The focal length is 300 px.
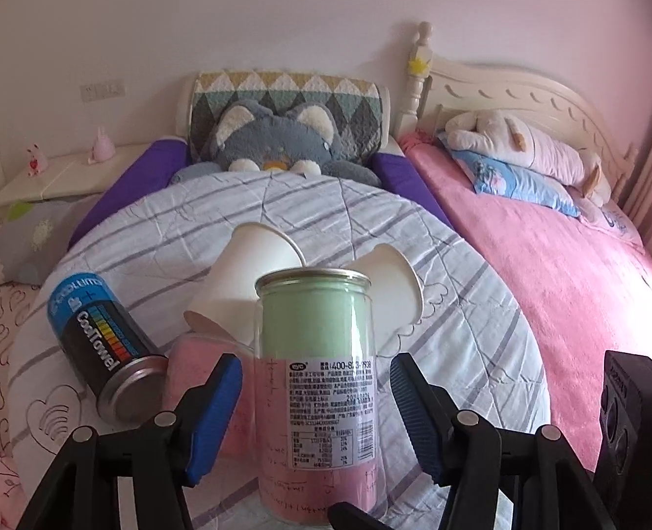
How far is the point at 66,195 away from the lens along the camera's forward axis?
0.80 meters

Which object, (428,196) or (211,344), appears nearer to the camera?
(211,344)

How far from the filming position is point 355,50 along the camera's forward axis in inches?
36.84

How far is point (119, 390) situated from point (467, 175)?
3.535 feet

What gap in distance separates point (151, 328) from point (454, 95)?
1293 mm

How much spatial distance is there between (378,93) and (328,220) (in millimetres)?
839

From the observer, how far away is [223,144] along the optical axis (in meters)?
0.84

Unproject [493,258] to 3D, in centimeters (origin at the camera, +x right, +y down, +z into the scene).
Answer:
(39.3, -1.9, 63.1)

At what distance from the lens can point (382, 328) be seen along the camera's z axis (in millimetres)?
217

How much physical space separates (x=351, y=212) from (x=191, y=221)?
202mm

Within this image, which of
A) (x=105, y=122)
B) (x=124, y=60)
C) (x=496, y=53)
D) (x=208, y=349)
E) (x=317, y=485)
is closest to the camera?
(x=317, y=485)

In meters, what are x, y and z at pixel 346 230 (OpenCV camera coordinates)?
(0.025, -0.041, 0.360)

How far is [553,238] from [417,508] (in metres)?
0.95

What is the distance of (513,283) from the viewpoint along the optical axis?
576 millimetres

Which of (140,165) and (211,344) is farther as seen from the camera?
(140,165)

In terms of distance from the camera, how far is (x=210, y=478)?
5.78 inches

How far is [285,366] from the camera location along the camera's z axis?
11.0 cm

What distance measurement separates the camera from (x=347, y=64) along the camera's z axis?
0.97 metres

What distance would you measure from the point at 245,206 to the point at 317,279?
0.935ft

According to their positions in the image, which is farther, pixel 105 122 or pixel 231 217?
pixel 105 122

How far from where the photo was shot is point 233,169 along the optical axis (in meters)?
0.82

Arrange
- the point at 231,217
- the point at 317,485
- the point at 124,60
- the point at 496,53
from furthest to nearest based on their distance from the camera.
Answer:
the point at 496,53, the point at 124,60, the point at 231,217, the point at 317,485

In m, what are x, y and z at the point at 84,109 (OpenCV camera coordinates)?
(-1.088, -0.738, 0.912)
